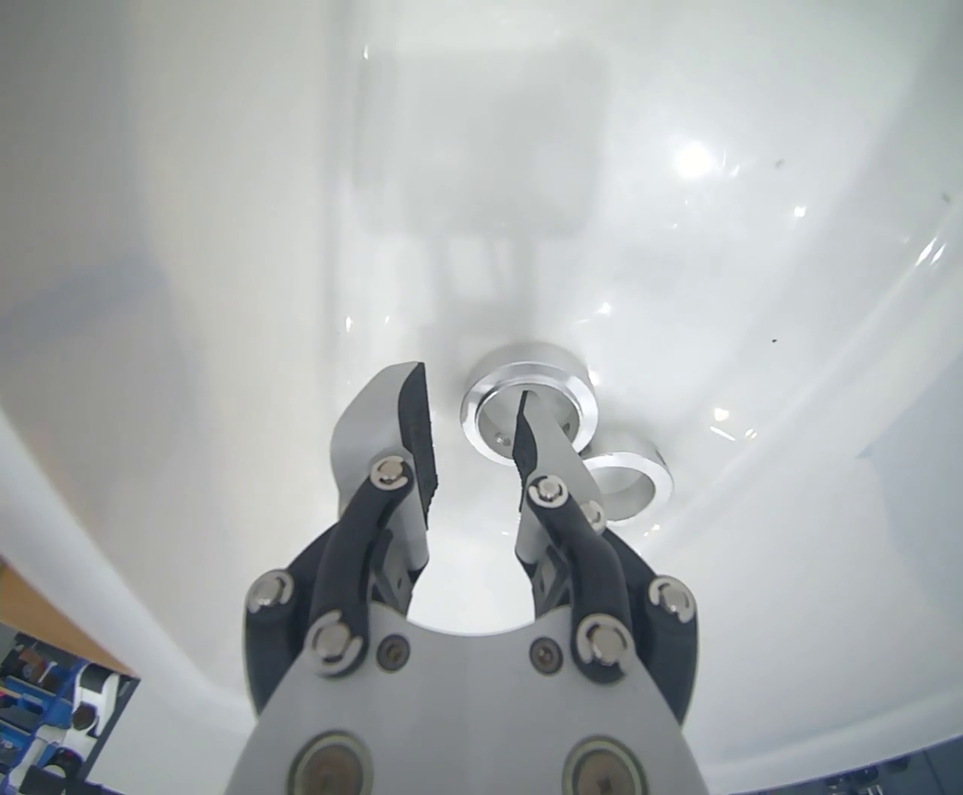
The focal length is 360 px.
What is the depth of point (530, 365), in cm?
12.3
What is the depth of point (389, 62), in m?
0.09
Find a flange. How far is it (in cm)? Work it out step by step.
Location: (543, 368)
Opposite edges: (460, 414), (593, 389)
Size in the image = sqrt((593 - 460)**2 + (414 - 389)**2) = 135 px
Actual size ~ 4.7 cm
Depth = focal length * actual size / size in the image = 360 * 4.7 / 135 = 12.5 cm
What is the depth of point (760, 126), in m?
0.08
